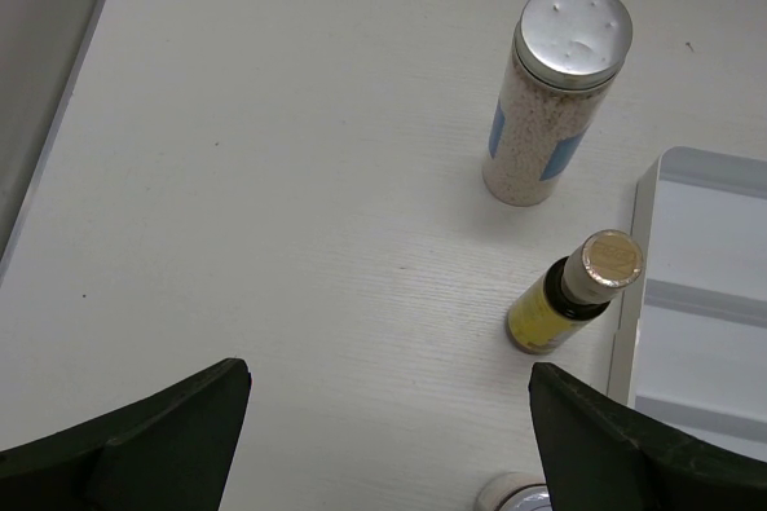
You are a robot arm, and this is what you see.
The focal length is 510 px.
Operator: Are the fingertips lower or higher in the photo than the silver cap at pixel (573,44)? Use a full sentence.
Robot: The fingertips are lower in the photo.
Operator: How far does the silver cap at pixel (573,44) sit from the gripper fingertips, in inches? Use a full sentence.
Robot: Distance from the claw tips to the silver cap at pixel (573,44) is estimated at 8.1 inches.
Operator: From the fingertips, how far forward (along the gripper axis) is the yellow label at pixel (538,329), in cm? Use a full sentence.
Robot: The forward offset of the yellow label at pixel (538,329) from the gripper's fingertips along the gripper's axis is 10.7 centimeters.
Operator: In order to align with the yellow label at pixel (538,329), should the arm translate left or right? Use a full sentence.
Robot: From the hand's current position, the yellow label at pixel (538,329) is to the right.
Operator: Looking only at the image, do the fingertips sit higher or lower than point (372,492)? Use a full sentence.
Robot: In the image, the fingertips appear higher than point (372,492).
